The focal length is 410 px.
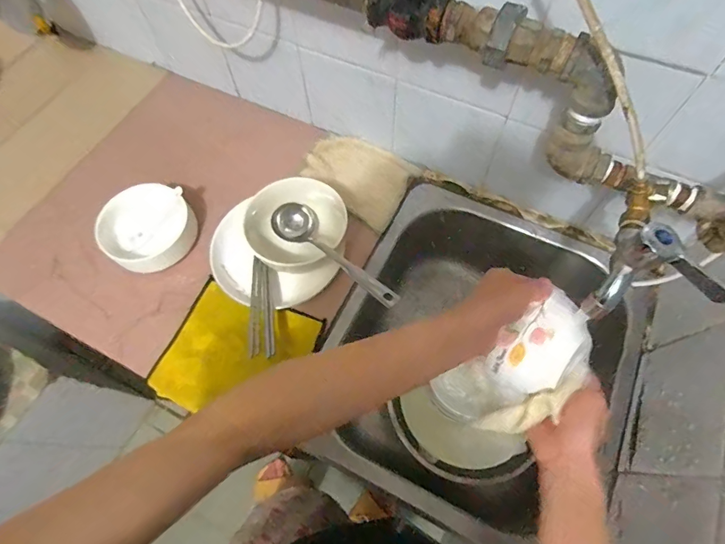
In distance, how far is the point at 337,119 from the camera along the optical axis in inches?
25.96

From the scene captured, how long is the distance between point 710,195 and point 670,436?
0.766ft

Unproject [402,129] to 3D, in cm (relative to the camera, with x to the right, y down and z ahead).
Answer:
(5.8, -20.7, 59.7)

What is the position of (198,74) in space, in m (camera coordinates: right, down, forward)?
(-0.314, -0.379, 0.787)

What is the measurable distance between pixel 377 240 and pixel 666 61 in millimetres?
367

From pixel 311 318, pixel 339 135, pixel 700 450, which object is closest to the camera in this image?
pixel 700 450

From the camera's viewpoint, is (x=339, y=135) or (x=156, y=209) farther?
(x=339, y=135)

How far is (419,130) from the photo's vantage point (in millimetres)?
586

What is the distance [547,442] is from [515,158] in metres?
0.34

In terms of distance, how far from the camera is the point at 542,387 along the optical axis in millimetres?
392

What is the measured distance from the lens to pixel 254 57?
0.60 meters

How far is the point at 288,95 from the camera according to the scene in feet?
2.17

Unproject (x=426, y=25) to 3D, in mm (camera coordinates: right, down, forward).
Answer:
(55, -213, 356)

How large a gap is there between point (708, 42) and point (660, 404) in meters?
0.35

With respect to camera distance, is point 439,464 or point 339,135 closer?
point 439,464

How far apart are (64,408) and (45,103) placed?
1.997 ft

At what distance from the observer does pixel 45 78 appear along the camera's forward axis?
74.0 centimetres

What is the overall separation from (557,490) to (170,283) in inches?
20.38

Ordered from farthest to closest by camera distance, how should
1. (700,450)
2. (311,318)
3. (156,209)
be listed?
(156,209) > (311,318) > (700,450)

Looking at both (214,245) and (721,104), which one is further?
(214,245)

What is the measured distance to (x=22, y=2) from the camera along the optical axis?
0.68 meters

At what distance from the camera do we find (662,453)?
0.41 m

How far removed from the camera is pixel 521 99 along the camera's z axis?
46.4 centimetres
